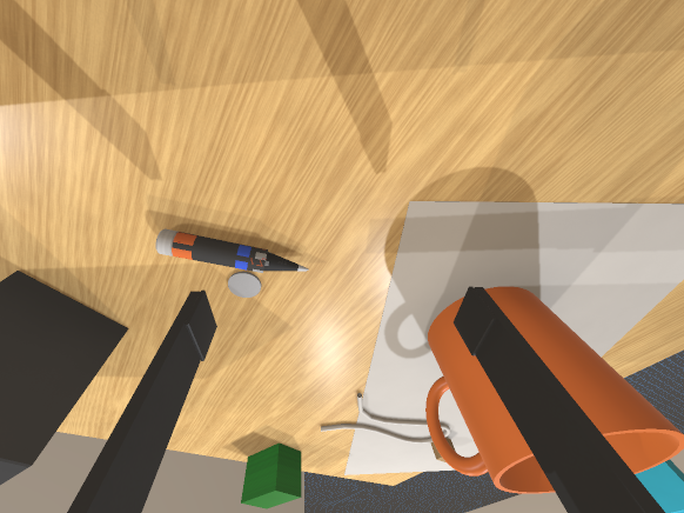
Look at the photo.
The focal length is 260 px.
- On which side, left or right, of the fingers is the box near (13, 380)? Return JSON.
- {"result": "left"}
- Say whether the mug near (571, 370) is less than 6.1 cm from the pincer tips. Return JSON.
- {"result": false}
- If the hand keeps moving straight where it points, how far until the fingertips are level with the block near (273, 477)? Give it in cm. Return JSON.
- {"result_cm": 1.9}
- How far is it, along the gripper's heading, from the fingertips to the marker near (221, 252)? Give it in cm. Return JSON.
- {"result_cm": 4.1}
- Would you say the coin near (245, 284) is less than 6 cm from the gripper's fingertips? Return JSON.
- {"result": false}
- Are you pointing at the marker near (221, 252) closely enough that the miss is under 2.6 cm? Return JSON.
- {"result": false}
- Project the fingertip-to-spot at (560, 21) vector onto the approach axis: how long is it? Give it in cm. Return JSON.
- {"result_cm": 5.9}
